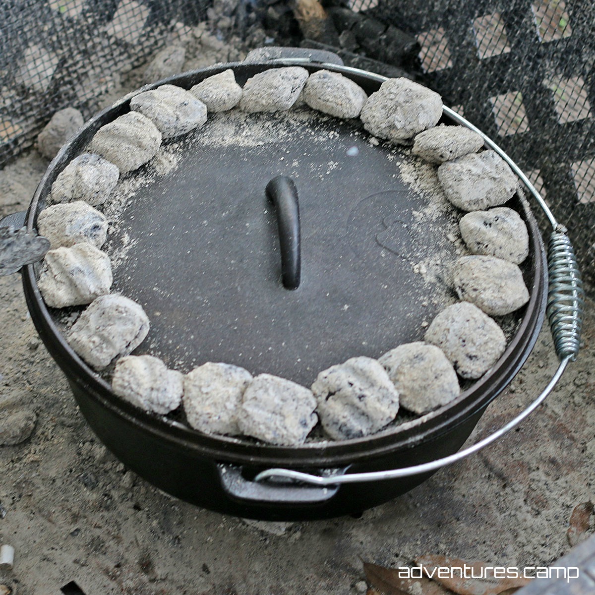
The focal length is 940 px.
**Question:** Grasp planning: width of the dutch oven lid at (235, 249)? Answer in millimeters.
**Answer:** Edge to edge, the dutch oven lid at (235, 249) spans 328 mm.

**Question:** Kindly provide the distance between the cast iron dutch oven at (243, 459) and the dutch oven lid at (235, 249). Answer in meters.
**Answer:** Taking depth into account, the cast iron dutch oven at (243, 459) and the dutch oven lid at (235, 249) are 0.140 m apart.

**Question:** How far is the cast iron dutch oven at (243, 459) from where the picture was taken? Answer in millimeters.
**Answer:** The camera sees the cast iron dutch oven at (243, 459) at a depth of 519 mm.

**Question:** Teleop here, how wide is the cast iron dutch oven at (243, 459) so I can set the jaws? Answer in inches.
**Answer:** The cast iron dutch oven at (243, 459) has a width of 10.6 in.

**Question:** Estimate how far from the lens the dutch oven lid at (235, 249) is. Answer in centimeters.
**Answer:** The dutch oven lid at (235, 249) lies at roughly 59.2 cm from the camera.

